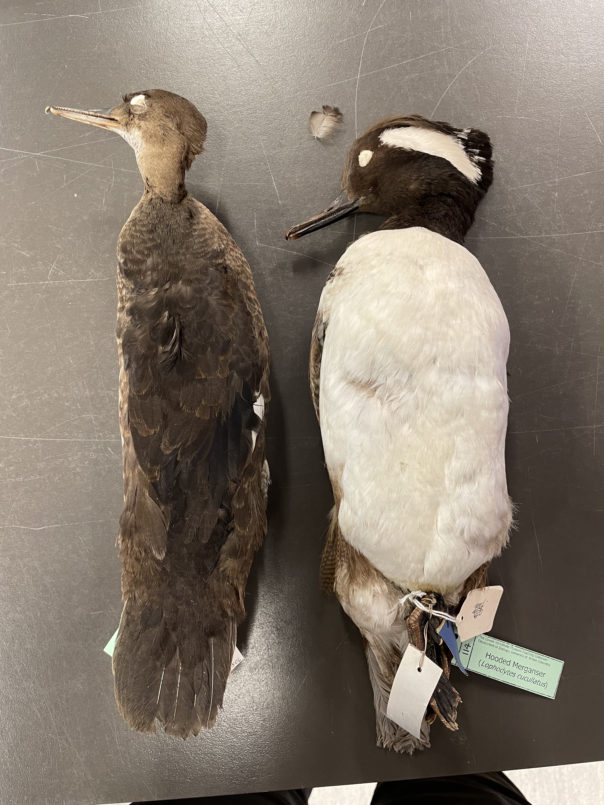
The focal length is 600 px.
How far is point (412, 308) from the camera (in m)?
0.329
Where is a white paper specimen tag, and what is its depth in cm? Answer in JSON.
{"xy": [412, 691], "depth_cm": 34.8}
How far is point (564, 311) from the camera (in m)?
0.435
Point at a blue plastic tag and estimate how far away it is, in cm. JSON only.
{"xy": [452, 642], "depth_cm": 35.2}
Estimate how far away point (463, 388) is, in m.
0.323
